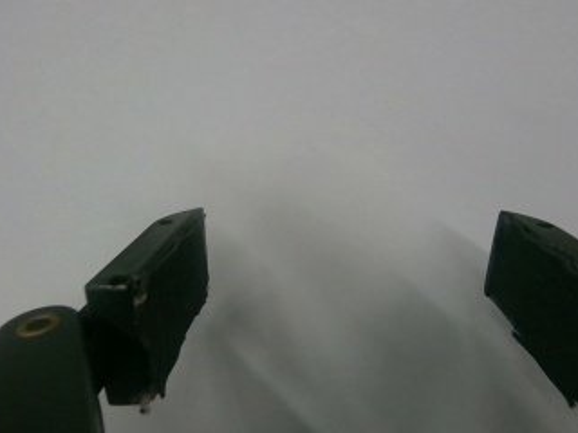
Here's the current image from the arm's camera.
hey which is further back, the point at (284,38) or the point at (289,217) The point at (284,38).
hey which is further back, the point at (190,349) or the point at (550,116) The point at (550,116).
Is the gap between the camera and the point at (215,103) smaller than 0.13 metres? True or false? False.
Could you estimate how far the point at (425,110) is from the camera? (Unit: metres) 0.175 metres.
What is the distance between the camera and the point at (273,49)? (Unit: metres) 0.189 metres.
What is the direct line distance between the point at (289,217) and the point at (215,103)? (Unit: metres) 0.063 metres.
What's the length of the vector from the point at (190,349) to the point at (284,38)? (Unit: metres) 0.149 metres.
